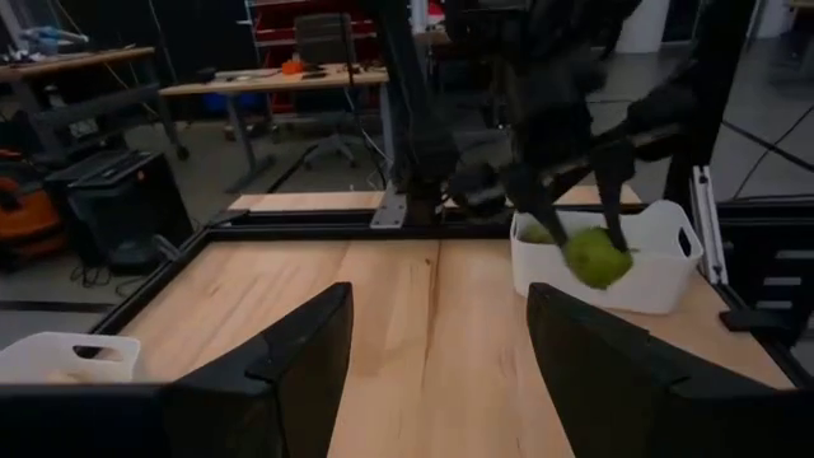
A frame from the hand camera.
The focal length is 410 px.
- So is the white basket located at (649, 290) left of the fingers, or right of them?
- right
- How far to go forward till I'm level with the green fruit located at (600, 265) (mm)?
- 185 mm
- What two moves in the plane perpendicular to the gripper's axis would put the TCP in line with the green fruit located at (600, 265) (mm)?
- right by 132 mm and down by 72 mm
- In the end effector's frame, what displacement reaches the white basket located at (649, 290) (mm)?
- right by 247 mm, down by 154 mm and forward by 298 mm
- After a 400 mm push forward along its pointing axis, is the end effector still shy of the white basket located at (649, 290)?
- nope
